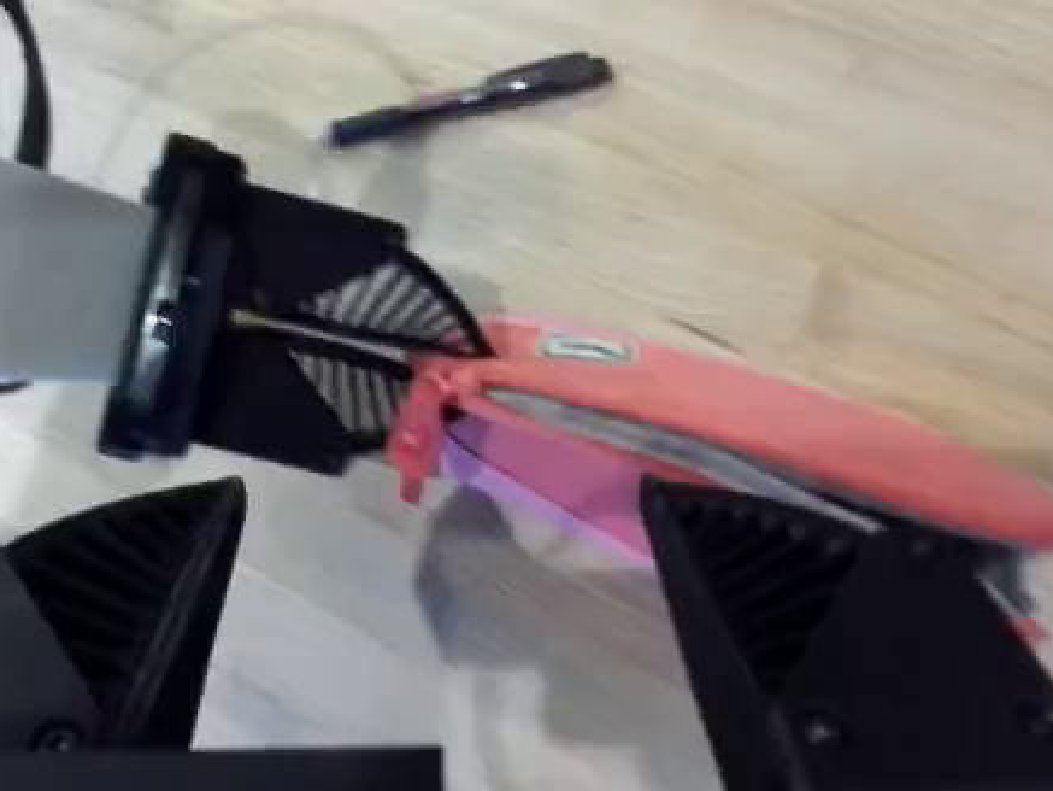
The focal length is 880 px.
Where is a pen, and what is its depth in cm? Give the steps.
Location: (567, 73)
Opposite edges: (327, 134), (608, 63)
Span in the image = sqrt((608 - 327)**2 + (134 - 63)**2) = 290 px
Real span ~ 12.8 cm
Distance from the camera = focal length * real span / span in the image = 880 * 12.8 / 290 = 38.8 cm
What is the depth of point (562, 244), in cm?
38.5
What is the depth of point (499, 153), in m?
0.396
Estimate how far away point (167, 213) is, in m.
0.262
